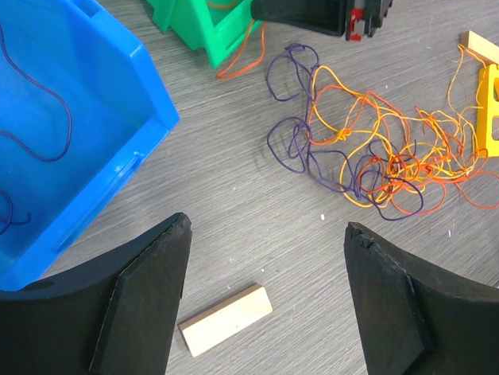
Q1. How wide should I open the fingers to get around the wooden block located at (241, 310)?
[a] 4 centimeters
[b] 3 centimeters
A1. b

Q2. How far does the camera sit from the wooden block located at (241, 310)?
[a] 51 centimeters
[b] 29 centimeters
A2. b

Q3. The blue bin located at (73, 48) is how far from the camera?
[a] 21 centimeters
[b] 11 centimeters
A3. a

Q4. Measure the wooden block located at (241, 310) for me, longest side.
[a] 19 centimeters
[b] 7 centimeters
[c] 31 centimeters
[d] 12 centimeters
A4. b

